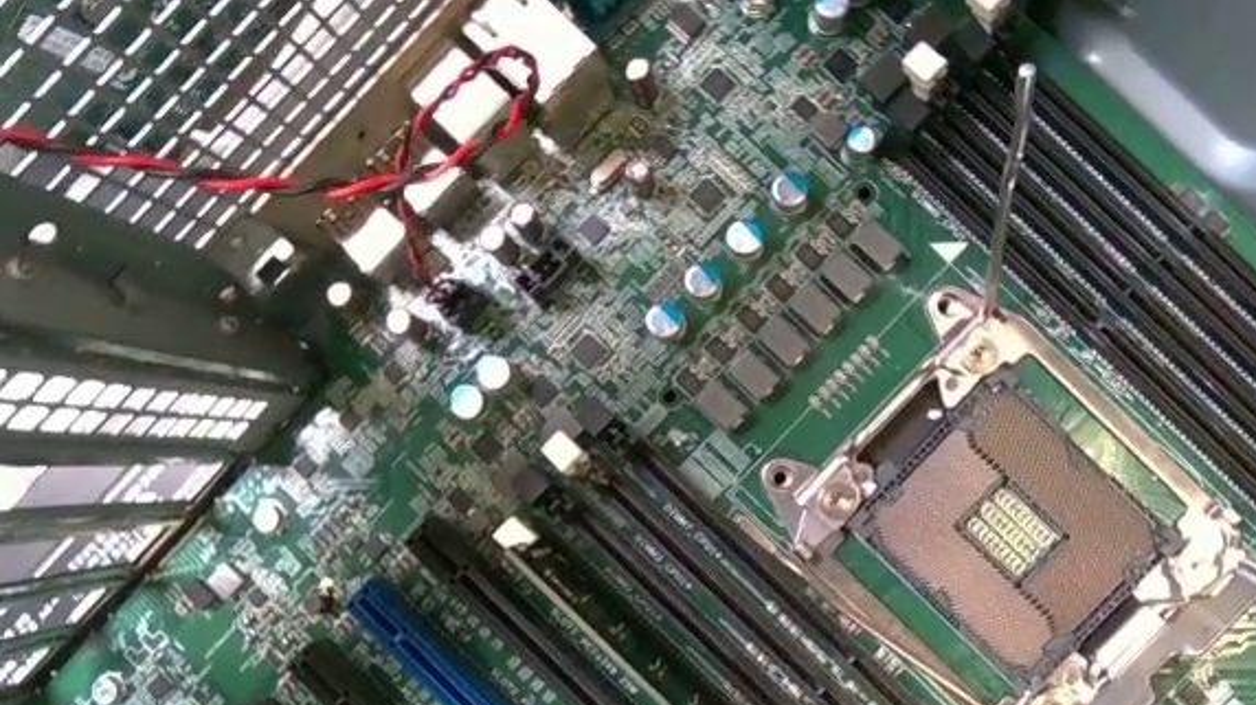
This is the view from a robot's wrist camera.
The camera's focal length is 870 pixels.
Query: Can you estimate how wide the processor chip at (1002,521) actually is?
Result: 59mm
